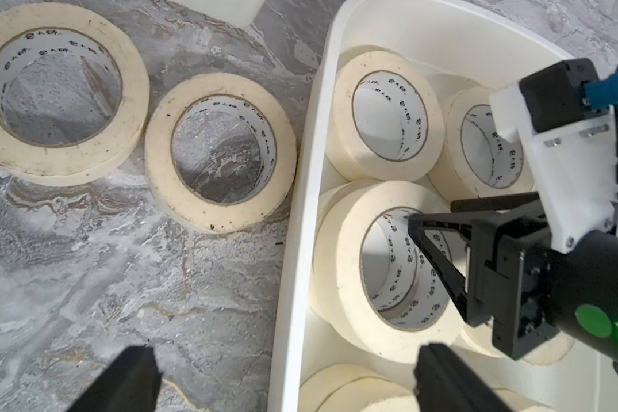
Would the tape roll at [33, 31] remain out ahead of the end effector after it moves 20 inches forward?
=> No.
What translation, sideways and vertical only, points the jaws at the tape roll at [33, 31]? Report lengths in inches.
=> 6.8 inches to the left, 1.5 inches up.
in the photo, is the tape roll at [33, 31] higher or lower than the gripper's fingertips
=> Higher.
